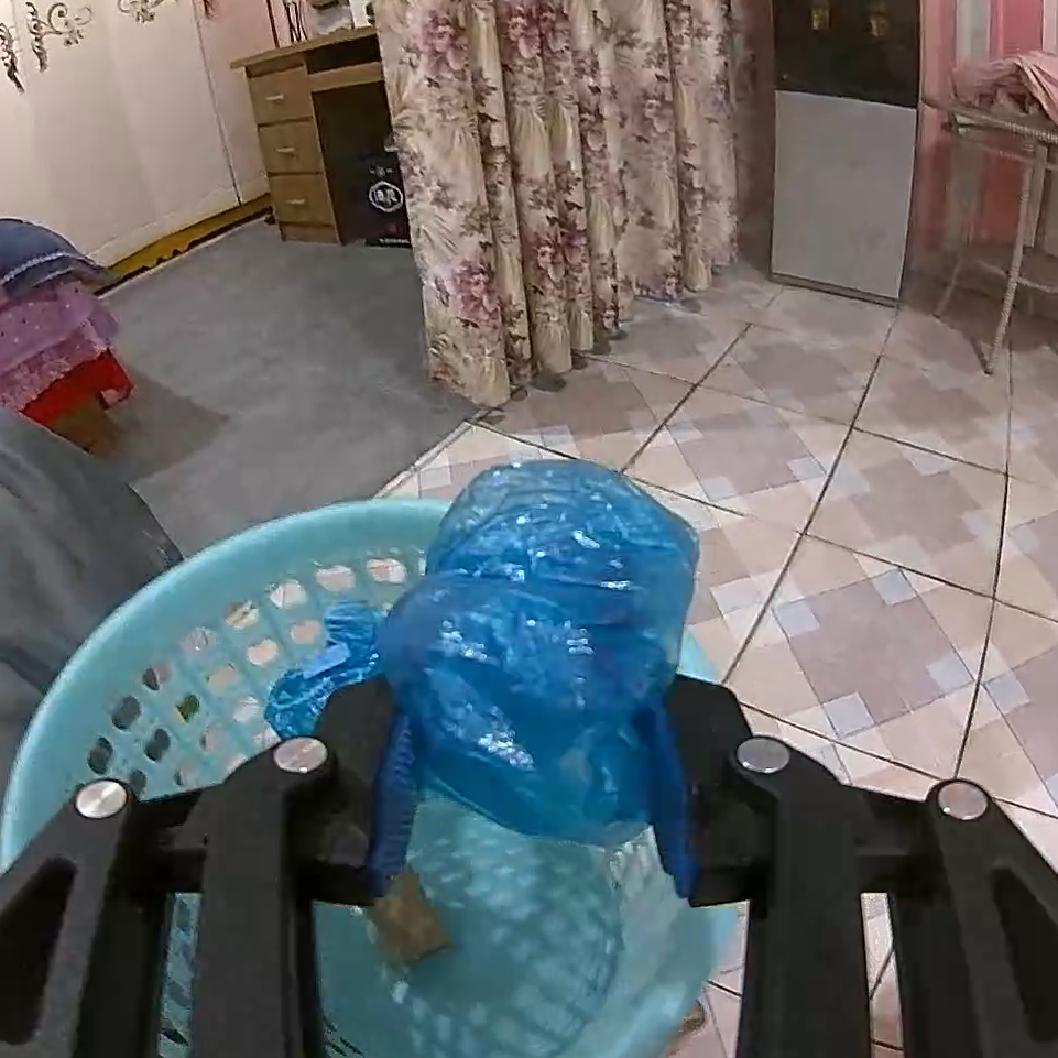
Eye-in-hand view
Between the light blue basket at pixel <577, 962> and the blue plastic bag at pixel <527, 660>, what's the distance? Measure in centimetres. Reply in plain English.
A string stretched from the light blue basket at pixel <577, 962> to the blue plastic bag at pixel <527, 660> would measure 32.3 cm.

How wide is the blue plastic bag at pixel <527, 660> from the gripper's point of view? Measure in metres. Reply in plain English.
The width of the blue plastic bag at pixel <527, 660> is 0.044 m.

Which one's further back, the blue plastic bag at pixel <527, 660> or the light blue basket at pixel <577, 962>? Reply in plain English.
Checking the blue plastic bag at pixel <527, 660> against the light blue basket at pixel <577, 962>, the farther from the camera turns out to be the light blue basket.

